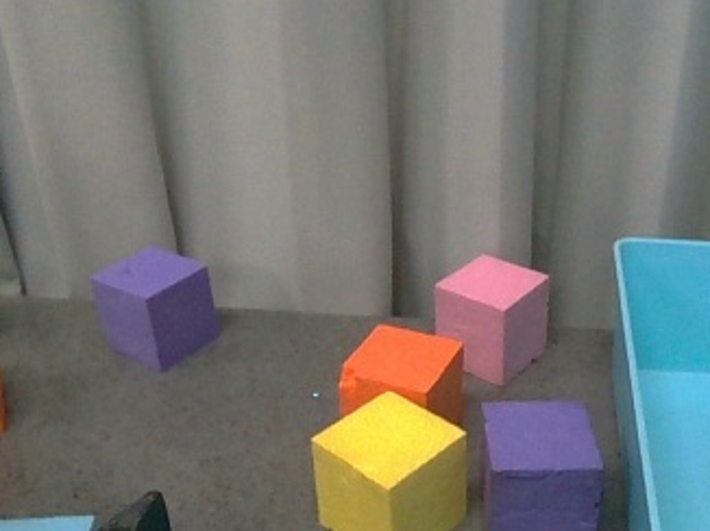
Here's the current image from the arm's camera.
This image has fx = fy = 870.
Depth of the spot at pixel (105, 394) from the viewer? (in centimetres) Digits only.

61.6

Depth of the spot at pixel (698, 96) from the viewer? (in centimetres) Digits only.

59.6

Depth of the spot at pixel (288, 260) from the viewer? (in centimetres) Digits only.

69.0

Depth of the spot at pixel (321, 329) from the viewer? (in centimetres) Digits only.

67.7

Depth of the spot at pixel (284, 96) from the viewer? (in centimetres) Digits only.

62.7

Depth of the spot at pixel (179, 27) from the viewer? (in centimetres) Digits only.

63.9

